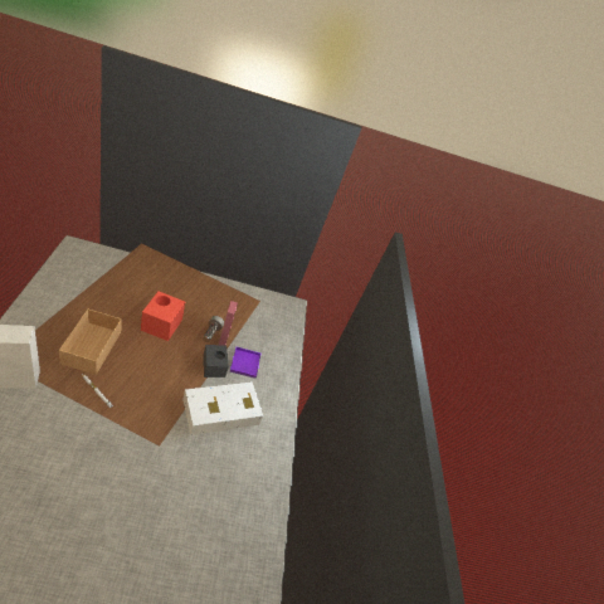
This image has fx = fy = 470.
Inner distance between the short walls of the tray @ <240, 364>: 7.1 cm
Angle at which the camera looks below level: 40 degrees
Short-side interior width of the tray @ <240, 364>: 6.2 cm
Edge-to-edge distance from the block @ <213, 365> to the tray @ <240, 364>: 1.1 cm
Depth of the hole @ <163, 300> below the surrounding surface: 3.0 cm
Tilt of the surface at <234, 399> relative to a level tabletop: 0 degrees
